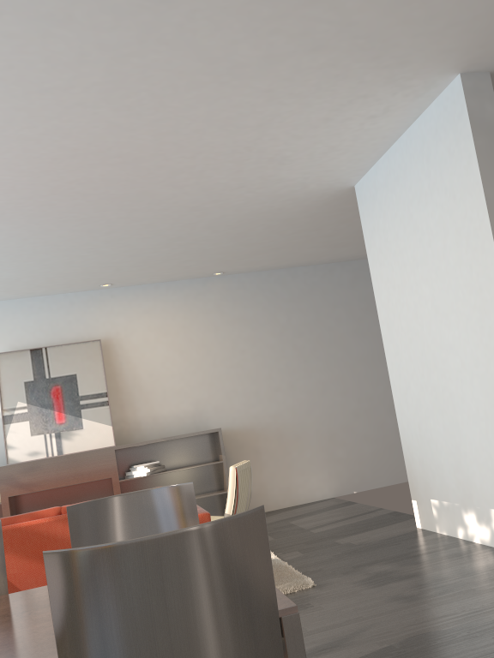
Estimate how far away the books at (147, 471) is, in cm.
900.6
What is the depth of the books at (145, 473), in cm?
900.2
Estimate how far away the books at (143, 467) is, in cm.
900.9
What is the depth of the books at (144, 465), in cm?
901.1
